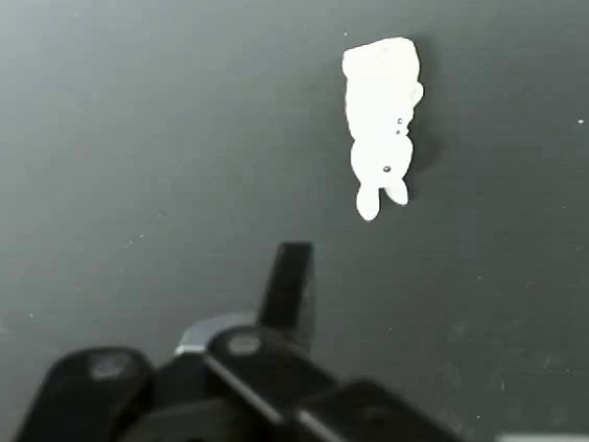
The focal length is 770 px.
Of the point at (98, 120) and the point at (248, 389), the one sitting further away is the point at (98, 120).
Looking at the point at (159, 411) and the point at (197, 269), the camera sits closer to the point at (159, 411).
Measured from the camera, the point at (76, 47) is 43 cm away.
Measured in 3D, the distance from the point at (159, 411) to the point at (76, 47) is 36 cm.
